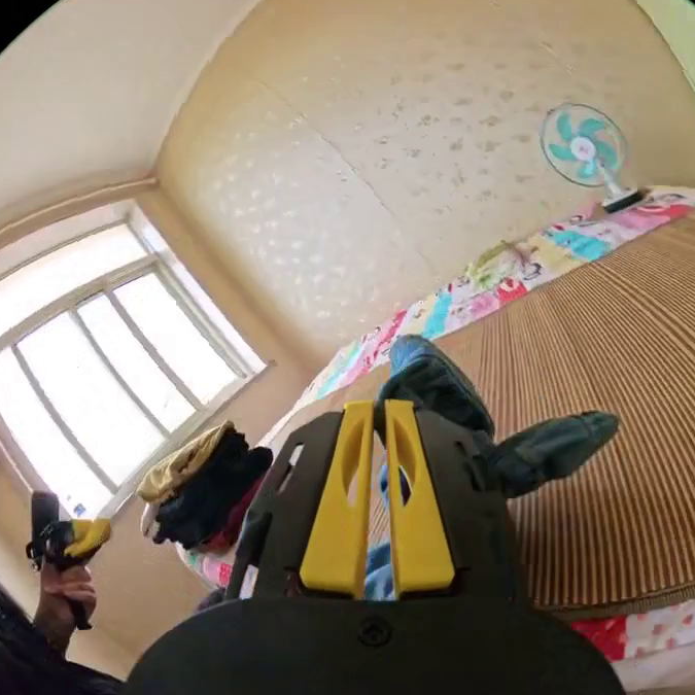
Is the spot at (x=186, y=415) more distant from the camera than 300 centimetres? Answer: No
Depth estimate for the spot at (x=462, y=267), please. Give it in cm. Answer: 149.7
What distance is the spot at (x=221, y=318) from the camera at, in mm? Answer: 2074
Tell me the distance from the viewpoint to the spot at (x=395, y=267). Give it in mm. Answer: 1670
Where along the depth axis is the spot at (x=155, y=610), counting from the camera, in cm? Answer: 93.4
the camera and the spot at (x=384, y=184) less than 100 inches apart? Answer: Yes
